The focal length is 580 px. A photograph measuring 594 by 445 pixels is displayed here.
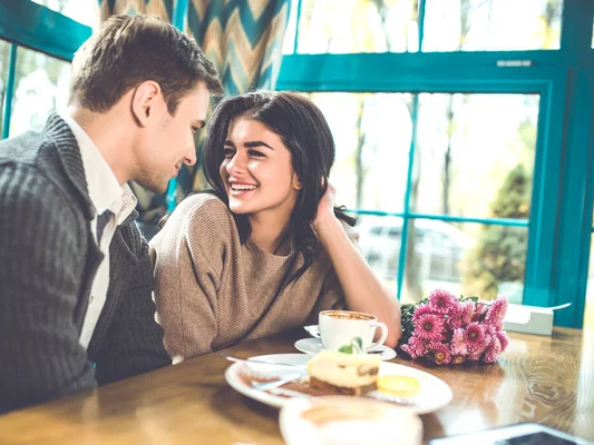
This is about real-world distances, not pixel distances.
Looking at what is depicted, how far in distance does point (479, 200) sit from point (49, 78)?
1.63 m

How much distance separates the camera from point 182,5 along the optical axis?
2.38 m

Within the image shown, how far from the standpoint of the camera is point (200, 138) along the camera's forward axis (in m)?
2.24

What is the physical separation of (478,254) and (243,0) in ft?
4.46

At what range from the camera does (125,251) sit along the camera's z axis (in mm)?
1311

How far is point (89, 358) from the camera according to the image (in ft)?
4.41

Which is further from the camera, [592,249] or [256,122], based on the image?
[592,249]

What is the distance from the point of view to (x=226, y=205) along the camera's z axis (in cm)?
158

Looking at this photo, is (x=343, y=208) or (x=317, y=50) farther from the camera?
(x=317, y=50)

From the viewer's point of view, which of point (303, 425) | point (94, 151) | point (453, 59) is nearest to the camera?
point (303, 425)

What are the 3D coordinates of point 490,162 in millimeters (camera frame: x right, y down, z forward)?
(763, -234, 2286)

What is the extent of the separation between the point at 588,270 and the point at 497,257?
32 centimetres

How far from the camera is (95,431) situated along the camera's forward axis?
2.22 feet

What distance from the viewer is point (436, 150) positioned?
7.69 feet

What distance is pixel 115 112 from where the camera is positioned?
3.72 ft

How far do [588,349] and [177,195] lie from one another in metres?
1.50

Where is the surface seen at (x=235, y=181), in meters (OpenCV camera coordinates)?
(-0.16, -0.11, 1.56)

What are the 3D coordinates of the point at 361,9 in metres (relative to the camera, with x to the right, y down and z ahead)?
(0.27, -0.89, 2.44)

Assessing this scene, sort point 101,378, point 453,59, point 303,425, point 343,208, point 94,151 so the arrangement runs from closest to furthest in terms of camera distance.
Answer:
point 303,425, point 94,151, point 101,378, point 343,208, point 453,59

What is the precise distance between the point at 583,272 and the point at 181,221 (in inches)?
58.8

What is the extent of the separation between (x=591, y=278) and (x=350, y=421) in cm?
190

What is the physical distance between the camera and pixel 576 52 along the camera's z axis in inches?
82.6

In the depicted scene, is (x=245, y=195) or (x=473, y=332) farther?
(x=245, y=195)
